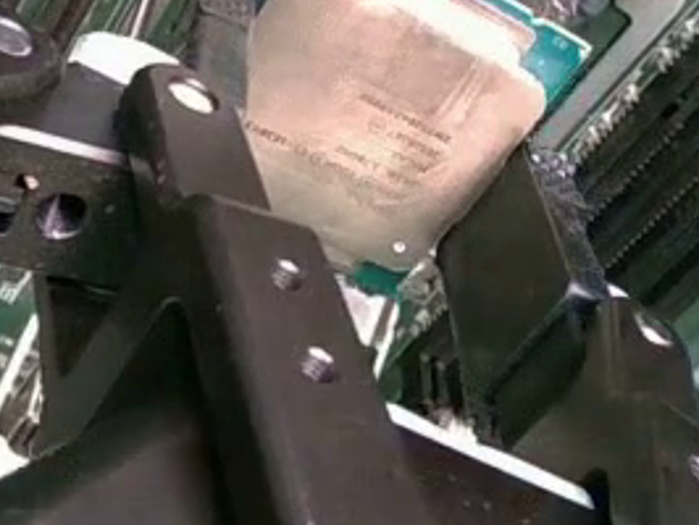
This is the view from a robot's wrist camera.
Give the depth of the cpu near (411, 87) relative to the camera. Approximately 14.1 cm.
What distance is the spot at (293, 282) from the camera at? The camera is 8.6 cm from the spot at (293, 282).
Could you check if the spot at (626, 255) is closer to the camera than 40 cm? Yep.
